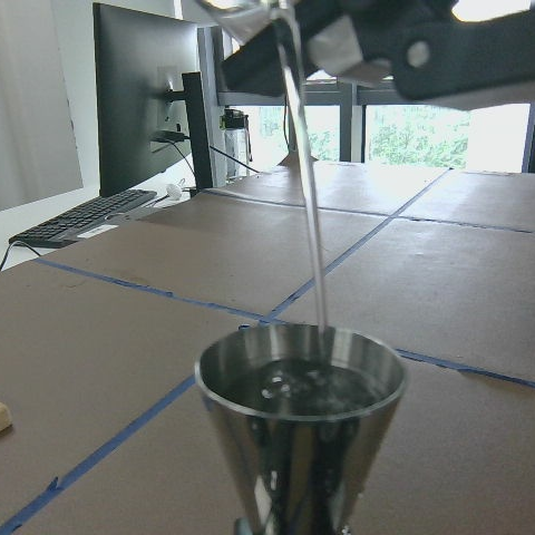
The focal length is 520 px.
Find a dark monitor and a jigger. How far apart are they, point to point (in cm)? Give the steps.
Dark monitor: at (146, 50), depth ≈ 99.5 cm
Jigger: at (300, 459), depth ≈ 17.3 cm
Difference in the image plane ≈ 53.4 cm
Depth difference = 99.5 - 17.3 = 82.2 cm
Distance = √(difference in the image plane² + depth difference²) = √(53.4² + 82.2²) = 98.0 cm
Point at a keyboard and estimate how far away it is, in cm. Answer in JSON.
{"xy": [57, 233], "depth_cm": 114.3}
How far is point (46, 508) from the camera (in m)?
0.323
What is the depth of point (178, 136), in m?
1.173
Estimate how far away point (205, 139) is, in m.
1.132
